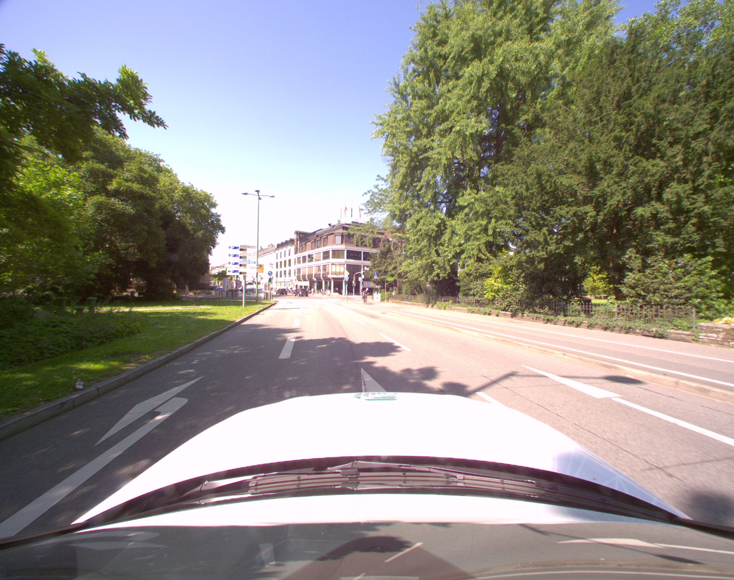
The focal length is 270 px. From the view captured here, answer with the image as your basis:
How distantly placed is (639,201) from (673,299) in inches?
133

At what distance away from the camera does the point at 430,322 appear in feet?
43.5

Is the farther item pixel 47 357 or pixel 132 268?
pixel 132 268

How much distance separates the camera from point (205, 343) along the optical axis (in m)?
8.18

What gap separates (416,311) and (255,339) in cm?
1239

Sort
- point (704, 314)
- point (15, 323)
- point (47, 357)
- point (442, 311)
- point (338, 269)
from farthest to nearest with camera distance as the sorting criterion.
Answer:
point (338, 269) > point (442, 311) > point (704, 314) > point (15, 323) > point (47, 357)

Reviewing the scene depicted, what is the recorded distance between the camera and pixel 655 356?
6060 millimetres

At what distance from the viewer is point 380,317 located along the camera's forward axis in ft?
52.8

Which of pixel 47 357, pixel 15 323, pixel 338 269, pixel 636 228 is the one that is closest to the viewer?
pixel 47 357

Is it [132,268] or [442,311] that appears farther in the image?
[132,268]

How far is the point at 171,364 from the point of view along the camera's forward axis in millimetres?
5970

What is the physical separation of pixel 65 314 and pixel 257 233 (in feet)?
77.6

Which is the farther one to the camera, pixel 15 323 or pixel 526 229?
pixel 526 229

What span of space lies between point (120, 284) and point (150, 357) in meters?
24.5

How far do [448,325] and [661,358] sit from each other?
260 inches

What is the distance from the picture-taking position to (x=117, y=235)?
17330mm

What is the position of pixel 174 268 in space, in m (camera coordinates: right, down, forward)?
(-17.31, -1.72, 24.01)

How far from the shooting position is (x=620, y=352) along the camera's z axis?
6.44 m

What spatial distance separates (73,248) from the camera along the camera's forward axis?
6209mm

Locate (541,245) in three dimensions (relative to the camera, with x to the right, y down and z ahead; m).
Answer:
(6.49, -1.61, 10.56)

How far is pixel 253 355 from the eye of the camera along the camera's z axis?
6.59 metres

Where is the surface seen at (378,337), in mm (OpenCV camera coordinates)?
(201, 1592, 9076)

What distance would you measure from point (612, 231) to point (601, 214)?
3.03 m
